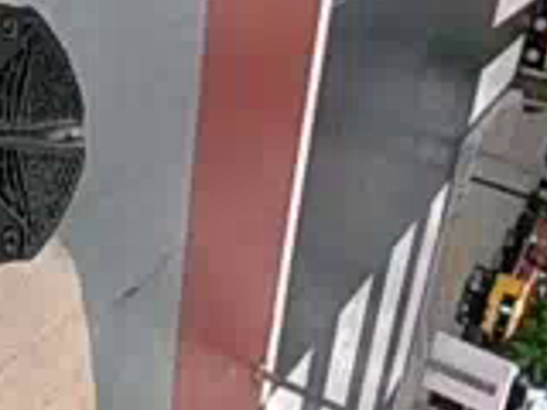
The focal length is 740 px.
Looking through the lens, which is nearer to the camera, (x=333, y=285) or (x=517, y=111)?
(x=333, y=285)

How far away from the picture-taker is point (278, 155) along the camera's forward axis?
3.092 metres

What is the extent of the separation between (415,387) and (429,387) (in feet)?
1.725

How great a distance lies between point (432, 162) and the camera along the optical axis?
19.377ft

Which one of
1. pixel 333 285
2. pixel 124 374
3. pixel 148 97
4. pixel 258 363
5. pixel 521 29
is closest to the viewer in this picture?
pixel 148 97

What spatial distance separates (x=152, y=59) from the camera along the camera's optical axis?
6.821 feet

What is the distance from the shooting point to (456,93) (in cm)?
588.7

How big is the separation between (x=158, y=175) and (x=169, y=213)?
179mm

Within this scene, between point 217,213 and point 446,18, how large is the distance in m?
2.763

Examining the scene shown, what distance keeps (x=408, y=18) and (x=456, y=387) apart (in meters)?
4.771

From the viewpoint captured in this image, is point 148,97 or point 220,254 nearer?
point 148,97

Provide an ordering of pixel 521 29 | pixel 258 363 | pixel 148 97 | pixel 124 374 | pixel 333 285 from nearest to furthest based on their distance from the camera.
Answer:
pixel 148 97, pixel 124 374, pixel 258 363, pixel 333 285, pixel 521 29

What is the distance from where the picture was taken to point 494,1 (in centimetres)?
613.2

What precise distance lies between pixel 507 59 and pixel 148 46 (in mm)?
6509

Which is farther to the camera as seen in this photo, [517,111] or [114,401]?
[517,111]

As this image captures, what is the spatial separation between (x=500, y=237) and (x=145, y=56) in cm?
1004.4

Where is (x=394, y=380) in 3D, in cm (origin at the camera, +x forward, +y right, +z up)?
(741.9, 121.3, -172.1)

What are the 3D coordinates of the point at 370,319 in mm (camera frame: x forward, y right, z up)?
(5617, 742, -847)

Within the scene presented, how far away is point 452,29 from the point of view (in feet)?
16.738

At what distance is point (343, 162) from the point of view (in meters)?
3.889

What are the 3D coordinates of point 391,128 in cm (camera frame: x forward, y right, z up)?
(448.5, 72.9, 47.6)

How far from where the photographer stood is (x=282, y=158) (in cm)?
312.6

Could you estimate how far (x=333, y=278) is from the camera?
4435mm
